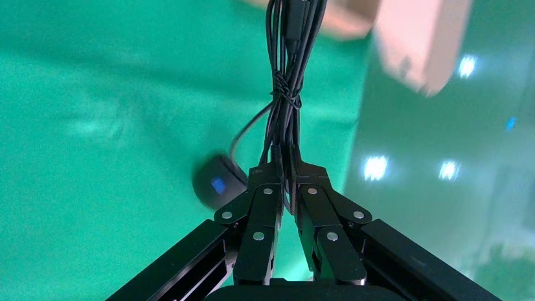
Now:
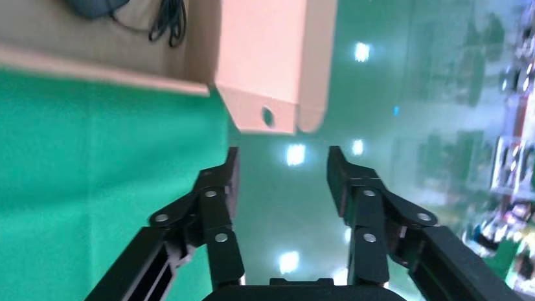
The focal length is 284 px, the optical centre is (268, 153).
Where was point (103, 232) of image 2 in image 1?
hidden
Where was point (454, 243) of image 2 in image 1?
on the gripper
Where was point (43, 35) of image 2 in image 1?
out of view
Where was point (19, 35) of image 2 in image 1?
out of view
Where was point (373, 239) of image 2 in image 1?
on the gripper
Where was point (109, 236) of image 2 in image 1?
hidden
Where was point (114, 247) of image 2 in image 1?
hidden
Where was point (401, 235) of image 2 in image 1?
on the gripper
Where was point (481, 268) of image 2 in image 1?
on the gripper
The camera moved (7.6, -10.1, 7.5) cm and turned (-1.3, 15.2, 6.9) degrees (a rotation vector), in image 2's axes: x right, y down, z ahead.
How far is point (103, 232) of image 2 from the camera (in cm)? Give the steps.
Same point in image 1: hidden, so can't triangulate
Estimated depth ~ 28.7 cm
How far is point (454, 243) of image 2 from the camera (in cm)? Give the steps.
Same point in image 1: it moves with the camera, so can't triangulate
Estimated depth ~ 9.0 cm
